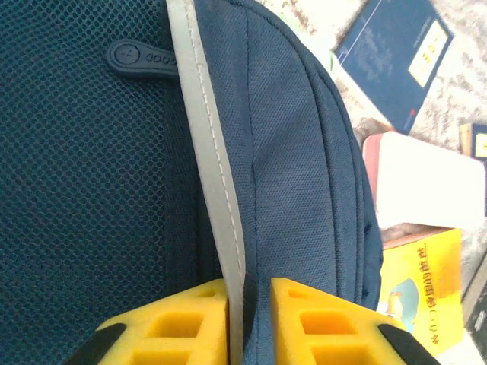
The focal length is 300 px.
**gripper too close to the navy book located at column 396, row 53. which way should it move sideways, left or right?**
left

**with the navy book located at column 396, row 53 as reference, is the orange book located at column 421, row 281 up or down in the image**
down

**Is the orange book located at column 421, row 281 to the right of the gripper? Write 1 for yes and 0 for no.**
1

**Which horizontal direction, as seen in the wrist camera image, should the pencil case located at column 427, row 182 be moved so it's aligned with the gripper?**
left

